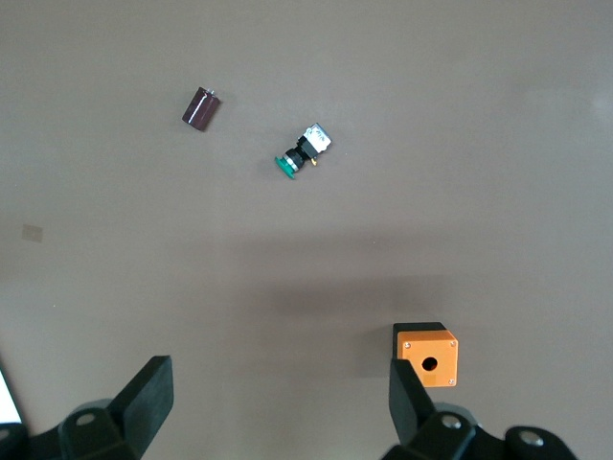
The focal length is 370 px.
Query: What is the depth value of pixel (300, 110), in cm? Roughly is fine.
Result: 52 centimeters
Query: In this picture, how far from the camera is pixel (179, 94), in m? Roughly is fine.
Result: 0.52 meters
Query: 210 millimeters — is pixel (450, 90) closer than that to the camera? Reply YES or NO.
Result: NO
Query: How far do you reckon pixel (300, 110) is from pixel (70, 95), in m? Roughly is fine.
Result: 0.32 meters
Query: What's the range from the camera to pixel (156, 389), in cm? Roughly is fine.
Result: 13 centimeters
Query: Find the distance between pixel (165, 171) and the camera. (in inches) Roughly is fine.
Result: 21 inches
